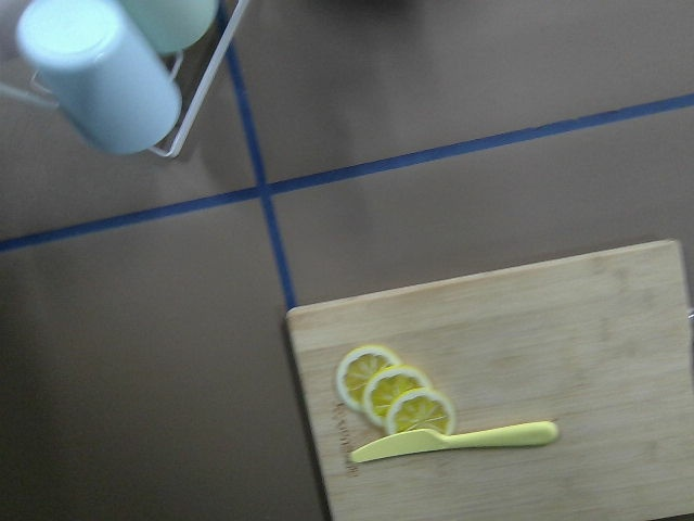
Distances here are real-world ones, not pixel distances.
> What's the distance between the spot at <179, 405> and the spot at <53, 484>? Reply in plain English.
Roughly 0.142 metres in a straight line.
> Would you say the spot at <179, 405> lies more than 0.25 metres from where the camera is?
yes
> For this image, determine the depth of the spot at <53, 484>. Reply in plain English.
It's roughly 0.460 metres from the lens.
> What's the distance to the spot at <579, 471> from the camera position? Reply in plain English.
Roughly 0.431 metres from the viewpoint.
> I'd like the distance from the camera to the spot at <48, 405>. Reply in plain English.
I'd estimate 0.454 metres.
